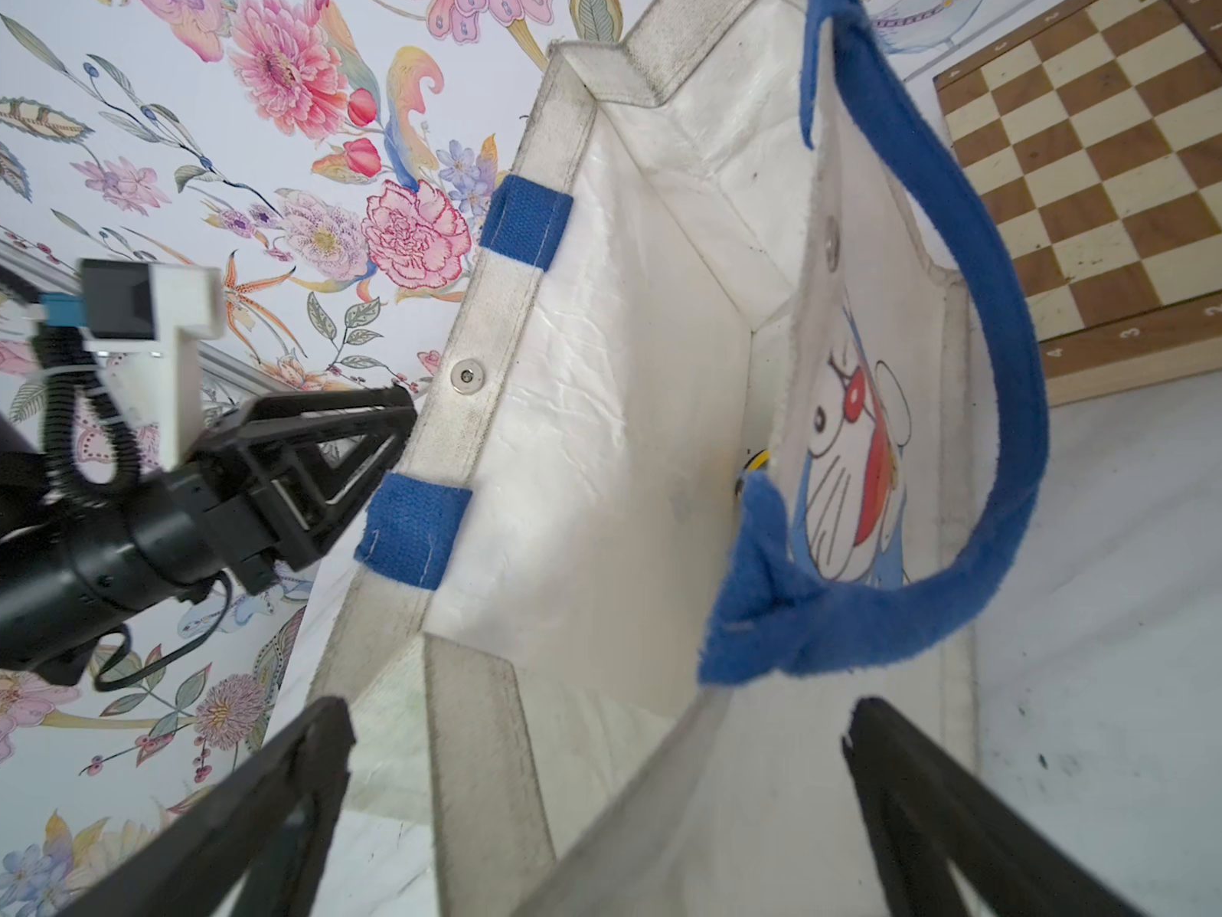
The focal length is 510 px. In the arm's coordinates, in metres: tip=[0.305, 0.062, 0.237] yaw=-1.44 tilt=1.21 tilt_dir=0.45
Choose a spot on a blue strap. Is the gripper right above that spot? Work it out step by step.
Blue strap: at (529, 210)
Where the gripper would land: (918, 801)
Offset right in the picture ≈ -0.047 m
Offset up in the picture ≈ 0.212 m
Picture right, in the arm's axes = (cos(yaw), sin(yaw)) = (cos(-1.44), sin(-1.44)) = (0.130, -0.991)
Picture up, in the arm's axes = (-sin(yaw), cos(yaw)) = (0.991, 0.130)
Move = offset right · picture right + offset up · picture up = -0.047 · (0.130, -0.991) + 0.212 · (0.991, 0.130) = (0.204, 0.074) m
Target = tip + move = (0.305, 0.062) + (0.204, 0.074) = (0.509, 0.136) m
Distance to move = √(0.204² + 0.074²) = 0.217 m
Lined up (within 0.02 m)? 0.217 ≥ 0.02, so no
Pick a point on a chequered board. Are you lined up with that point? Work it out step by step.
Chequered board: at (1151, 200)
Where the gripper would land: (918, 801)
Offset right in the picture ≈ 0.180 m
Offset up in the picture ≈ 0.214 m
Picture right, in the arm's axes = (cos(yaw), sin(yaw)) = (cos(-1.44), sin(-1.44)) = (0.130, -0.991)
Picture up, in the arm's axes = (-sin(yaw), cos(yaw)) = (0.991, 0.130)
Move = offset right · picture right + offset up · picture up = 0.180 · (0.130, -0.991) + 0.214 · (0.991, 0.130) = (0.235, -0.151) m
Target = tip + move = (0.305, 0.062) + (0.235, -0.151) = (0.540, -0.089) m
Distance to move = √(0.235² + (-0.151)²) = 0.279 m
Lined up (within 0.02 m)? 0.279 ≥ 0.02, so no
